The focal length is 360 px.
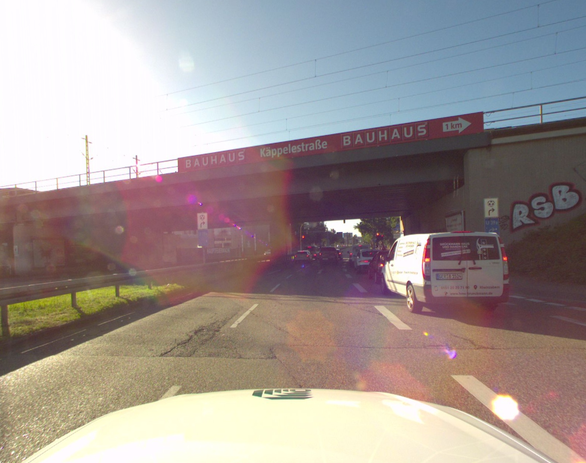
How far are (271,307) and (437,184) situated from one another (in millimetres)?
18083

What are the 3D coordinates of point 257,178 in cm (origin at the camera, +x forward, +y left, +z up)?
(2433, 246, 349)

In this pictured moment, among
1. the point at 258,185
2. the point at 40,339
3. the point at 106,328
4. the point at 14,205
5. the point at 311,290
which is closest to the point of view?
the point at 40,339

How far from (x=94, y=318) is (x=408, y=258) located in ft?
24.0

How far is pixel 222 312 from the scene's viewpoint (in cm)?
806

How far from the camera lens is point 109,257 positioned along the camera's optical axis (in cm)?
4161

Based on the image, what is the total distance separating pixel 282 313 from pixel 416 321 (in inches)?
113

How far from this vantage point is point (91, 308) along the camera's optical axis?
7663 mm

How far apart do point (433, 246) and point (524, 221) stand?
1289 centimetres

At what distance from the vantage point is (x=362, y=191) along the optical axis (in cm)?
2475

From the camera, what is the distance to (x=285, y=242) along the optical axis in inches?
1856

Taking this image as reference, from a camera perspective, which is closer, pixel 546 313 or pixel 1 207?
pixel 546 313

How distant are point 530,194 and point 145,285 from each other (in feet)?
58.6

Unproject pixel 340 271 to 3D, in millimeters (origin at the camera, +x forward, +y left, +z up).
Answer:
(21578, -2743, -2429)

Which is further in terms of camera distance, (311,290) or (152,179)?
(152,179)

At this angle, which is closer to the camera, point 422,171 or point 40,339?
point 40,339

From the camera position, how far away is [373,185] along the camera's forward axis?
21.9 m

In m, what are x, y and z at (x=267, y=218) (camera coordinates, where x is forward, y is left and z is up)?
(44.70, 3.38, 1.57)

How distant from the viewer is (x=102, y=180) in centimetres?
2586

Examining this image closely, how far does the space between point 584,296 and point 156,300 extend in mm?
11793

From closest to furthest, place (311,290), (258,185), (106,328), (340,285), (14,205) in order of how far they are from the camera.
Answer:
(106,328), (311,290), (340,285), (258,185), (14,205)

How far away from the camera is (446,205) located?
2406cm

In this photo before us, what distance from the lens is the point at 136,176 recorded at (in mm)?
25053
